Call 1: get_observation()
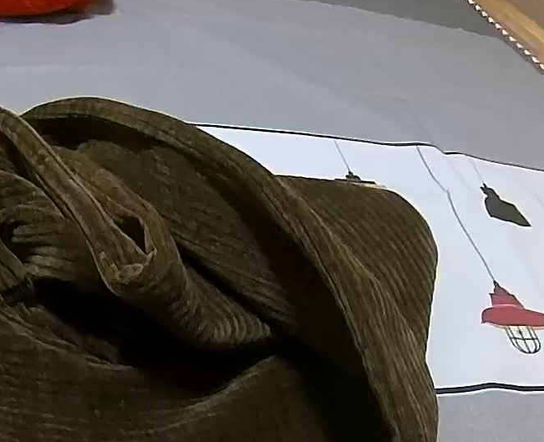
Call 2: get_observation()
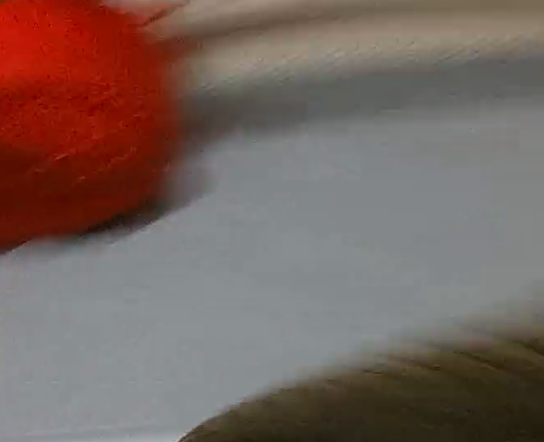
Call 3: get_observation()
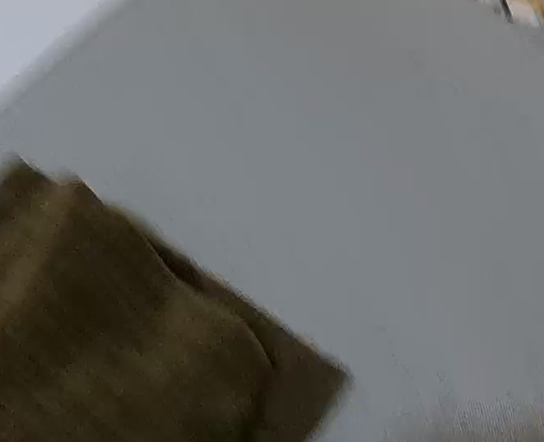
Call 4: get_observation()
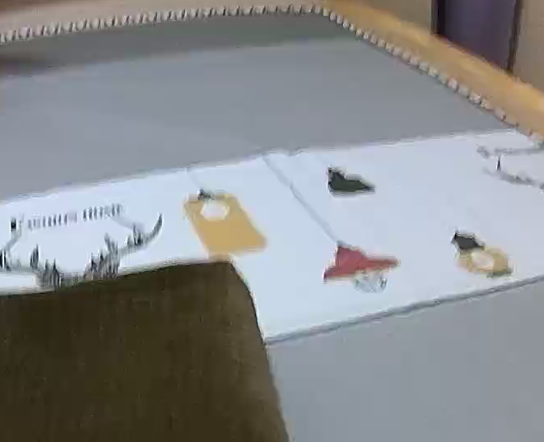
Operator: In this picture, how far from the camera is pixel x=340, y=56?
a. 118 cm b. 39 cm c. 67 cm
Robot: a. 118 cm
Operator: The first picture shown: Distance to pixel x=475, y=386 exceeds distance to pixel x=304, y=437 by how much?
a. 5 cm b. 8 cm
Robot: b. 8 cm
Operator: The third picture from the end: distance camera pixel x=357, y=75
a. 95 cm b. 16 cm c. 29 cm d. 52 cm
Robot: a. 95 cm
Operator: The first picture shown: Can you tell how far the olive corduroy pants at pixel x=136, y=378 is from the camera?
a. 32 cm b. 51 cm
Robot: a. 32 cm
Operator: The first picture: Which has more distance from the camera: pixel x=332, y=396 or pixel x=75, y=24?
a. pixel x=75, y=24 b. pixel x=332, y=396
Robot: a. pixel x=75, y=24
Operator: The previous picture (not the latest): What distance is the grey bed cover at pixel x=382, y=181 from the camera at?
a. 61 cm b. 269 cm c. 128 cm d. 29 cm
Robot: d. 29 cm
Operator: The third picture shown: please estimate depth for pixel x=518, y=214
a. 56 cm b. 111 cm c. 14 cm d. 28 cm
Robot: d. 28 cm
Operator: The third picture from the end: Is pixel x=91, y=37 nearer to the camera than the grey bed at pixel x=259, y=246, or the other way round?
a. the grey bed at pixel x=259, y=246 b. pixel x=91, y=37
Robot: a. the grey bed at pixel x=259, y=246
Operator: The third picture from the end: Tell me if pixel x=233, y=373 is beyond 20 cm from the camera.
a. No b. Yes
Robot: b. Yes
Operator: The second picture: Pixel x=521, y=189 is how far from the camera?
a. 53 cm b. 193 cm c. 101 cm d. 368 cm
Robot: a. 53 cm
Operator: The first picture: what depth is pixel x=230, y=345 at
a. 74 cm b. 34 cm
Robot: b. 34 cm
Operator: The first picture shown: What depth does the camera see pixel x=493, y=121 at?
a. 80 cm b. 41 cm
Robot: a. 80 cm
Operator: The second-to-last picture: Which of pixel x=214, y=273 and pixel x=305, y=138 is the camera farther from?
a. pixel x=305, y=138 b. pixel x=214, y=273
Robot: a. pixel x=305, y=138
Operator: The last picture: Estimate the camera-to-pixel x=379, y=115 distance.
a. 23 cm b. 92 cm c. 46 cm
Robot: b. 92 cm
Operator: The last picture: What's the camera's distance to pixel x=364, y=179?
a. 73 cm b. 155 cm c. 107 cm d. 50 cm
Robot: a. 73 cm
